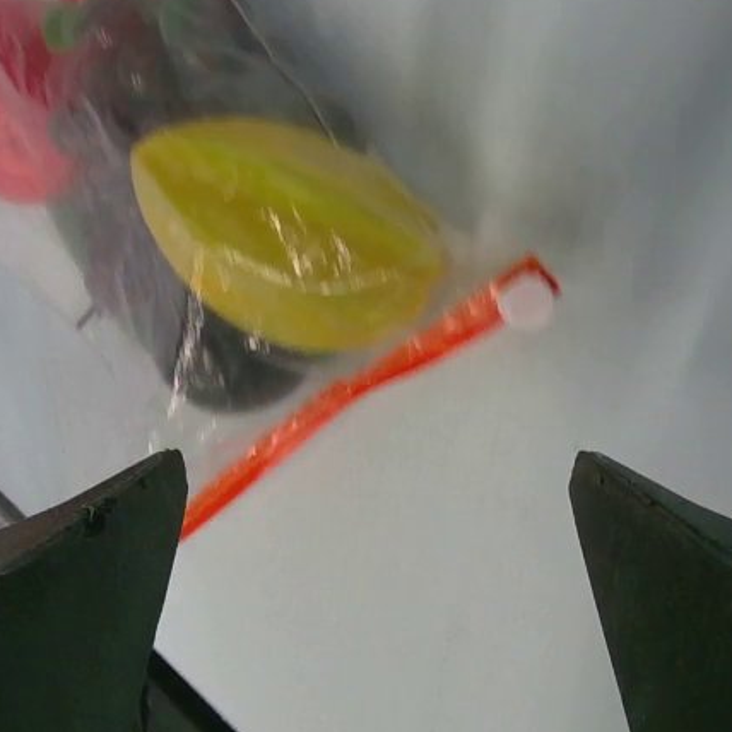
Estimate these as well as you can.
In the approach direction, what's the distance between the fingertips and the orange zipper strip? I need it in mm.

approximately 74 mm

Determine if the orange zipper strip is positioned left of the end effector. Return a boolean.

false

